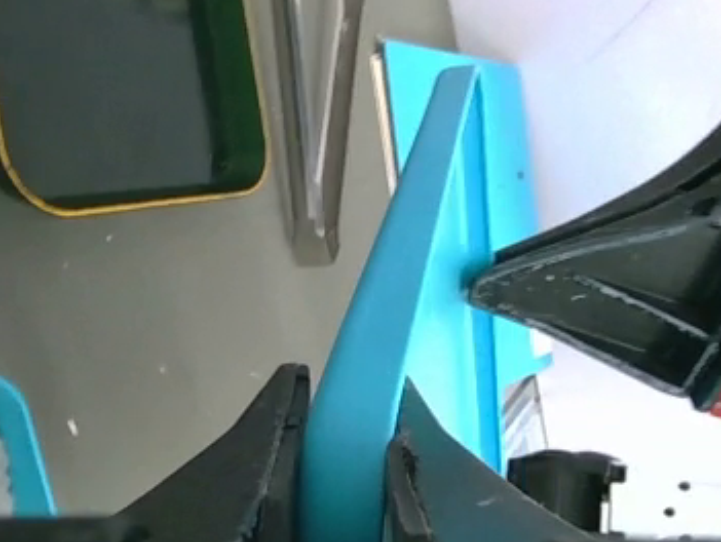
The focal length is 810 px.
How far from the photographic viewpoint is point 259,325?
1.560ft

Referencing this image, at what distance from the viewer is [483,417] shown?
309 mm

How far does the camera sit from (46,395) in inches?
13.36

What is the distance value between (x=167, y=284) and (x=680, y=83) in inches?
22.34

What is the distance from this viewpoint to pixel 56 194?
1.148 feet

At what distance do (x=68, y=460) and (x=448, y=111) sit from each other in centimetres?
23.8

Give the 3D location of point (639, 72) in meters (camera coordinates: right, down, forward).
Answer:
(0.268, -0.190, 0.779)

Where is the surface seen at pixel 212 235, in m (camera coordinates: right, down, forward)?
(-0.083, -0.020, 0.446)

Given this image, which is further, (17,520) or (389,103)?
(389,103)

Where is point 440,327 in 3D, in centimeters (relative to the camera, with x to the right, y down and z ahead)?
(2.3, 1.7, 23.7)

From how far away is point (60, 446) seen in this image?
1.126ft

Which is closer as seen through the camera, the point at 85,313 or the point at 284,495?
the point at 284,495

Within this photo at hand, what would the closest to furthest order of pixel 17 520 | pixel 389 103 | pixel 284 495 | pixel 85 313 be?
pixel 17 520 → pixel 284 495 → pixel 85 313 → pixel 389 103

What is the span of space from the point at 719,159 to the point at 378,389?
0.19 metres

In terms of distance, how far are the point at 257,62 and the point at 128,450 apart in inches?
9.80

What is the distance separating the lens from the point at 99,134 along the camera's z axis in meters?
0.38

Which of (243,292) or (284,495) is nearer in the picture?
(284,495)

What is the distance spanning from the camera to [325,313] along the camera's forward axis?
543mm

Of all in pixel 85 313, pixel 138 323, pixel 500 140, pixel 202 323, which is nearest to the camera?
pixel 85 313

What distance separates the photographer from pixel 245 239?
0.47m

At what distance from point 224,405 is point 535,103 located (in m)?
0.52

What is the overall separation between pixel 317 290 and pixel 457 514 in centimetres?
45.7

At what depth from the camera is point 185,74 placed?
434mm
